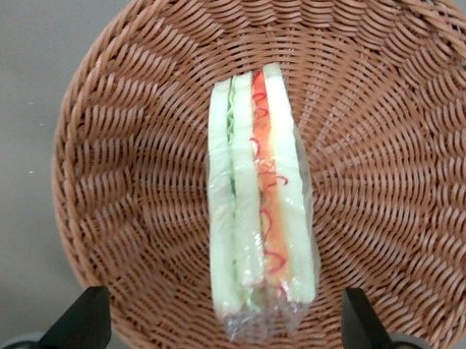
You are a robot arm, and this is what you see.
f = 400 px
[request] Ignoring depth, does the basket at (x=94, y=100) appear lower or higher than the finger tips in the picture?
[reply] In the picture, the basket at (x=94, y=100) appears higher than the finger tips.
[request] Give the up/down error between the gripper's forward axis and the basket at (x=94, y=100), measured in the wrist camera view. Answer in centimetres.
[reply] A correction of 7.9 cm up.
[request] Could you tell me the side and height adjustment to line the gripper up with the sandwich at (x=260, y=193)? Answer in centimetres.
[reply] Correction is 1.4 cm right and 3.3 cm up.
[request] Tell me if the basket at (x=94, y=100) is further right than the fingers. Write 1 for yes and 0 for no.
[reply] 0
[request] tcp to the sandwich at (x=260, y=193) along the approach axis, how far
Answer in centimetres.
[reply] 3.9 cm.
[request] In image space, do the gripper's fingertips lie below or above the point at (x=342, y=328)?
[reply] In the photo, the gripper's fingertips are above the point at (x=342, y=328).
